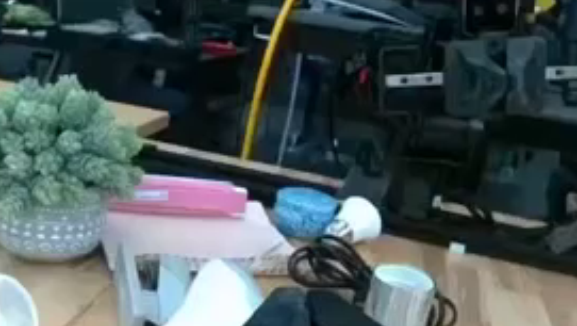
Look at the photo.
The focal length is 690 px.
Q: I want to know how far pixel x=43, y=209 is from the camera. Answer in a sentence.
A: Relative to the camera, pixel x=43, y=209 sits at a depth of 50.8cm.
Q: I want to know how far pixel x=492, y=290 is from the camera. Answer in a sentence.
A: Relative to the camera, pixel x=492, y=290 sits at a depth of 64.4cm.
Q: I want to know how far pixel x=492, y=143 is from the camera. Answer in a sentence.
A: Relative to the camera, pixel x=492, y=143 sits at a depth of 75.0cm.
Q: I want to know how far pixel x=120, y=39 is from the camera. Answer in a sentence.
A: Relative to the camera, pixel x=120, y=39 sits at a depth of 222.2cm.
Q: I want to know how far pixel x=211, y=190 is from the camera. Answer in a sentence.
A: Relative to the camera, pixel x=211, y=190 sits at a depth of 68.3cm.
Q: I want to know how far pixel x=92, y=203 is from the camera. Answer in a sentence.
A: Relative to the camera, pixel x=92, y=203 sits at a depth of 52.8cm.
